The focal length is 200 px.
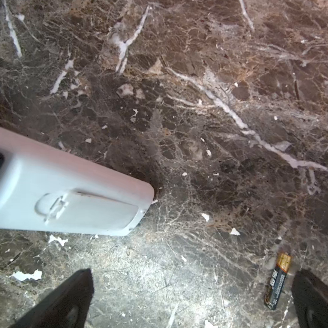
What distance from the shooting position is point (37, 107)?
22.8 centimetres

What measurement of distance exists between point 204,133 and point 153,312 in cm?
15.8

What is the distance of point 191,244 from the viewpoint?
18.0cm

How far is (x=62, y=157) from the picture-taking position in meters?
0.121

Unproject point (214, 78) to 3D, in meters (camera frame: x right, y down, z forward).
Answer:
(0.049, -0.076, 0.187)

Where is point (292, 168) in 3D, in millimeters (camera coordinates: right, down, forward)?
(113, 4, 164)

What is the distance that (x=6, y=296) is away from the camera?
8.58 inches

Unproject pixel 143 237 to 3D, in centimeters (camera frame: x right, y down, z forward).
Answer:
(-1.7, 6.4, 19.1)

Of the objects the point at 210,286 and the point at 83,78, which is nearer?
the point at 210,286

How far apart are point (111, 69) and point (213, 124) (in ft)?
0.382

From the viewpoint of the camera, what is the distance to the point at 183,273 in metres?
0.179

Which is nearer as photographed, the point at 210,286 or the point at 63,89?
the point at 210,286

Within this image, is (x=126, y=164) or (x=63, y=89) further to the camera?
(x=63, y=89)

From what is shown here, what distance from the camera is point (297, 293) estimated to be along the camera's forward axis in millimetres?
80

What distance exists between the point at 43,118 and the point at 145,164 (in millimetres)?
117

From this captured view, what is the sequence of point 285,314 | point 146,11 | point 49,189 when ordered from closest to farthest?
point 49,189, point 285,314, point 146,11

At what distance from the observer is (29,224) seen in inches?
4.87

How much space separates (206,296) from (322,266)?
0.102 meters

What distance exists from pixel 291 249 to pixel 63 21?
30.6cm

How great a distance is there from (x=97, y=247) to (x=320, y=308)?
181 millimetres

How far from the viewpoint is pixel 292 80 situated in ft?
0.557

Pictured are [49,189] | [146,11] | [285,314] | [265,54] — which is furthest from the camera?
[146,11]

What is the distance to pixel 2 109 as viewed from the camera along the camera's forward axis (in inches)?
9.34
